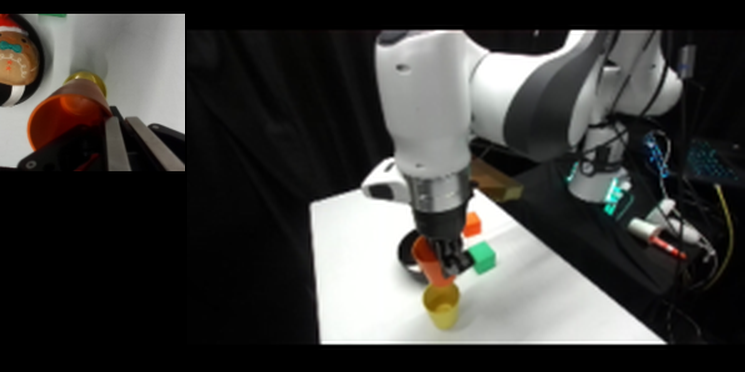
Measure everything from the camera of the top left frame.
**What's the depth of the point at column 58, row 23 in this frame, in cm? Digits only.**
29.7

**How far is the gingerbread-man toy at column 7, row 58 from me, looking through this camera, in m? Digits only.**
0.233

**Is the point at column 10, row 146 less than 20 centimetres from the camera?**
no

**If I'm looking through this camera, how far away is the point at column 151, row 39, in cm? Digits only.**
31.7

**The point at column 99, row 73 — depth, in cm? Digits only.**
32.8

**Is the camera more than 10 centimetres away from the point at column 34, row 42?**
yes

